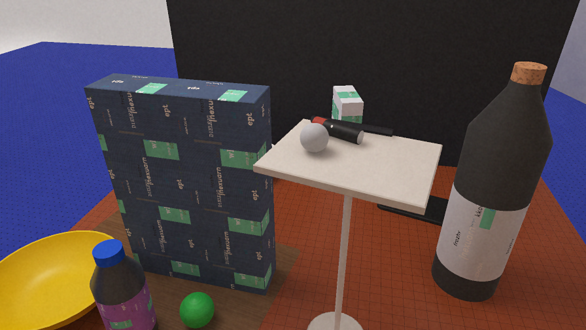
The distance from the camera to the bowl located at (48,281) is fifty-four centimetres.
The distance from the camera to the ball located at (314,137) is thirty-two centimetres.
Given point (55,289) and the battery located at (341,130), the farther one from the lens is point (55,289).
Of the bottle located at (121,289) and point (298,145), the one sitting further away is the bottle located at (121,289).
Judging by eye, point (207,178) is forty-four centimetres from the camera.
The distance from point (377,18) to the bottle located at (121,289) is seventy-one centimetres.
